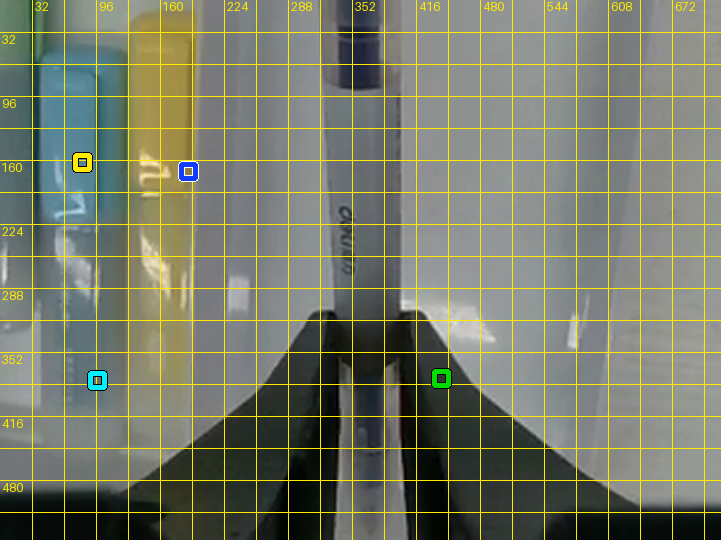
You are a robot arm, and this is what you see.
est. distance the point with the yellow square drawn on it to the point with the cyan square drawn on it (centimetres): 7
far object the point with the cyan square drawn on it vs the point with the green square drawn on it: point with the cyan square drawn on it
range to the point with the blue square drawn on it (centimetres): 24
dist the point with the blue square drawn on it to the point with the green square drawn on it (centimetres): 14
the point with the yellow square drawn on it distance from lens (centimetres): 24
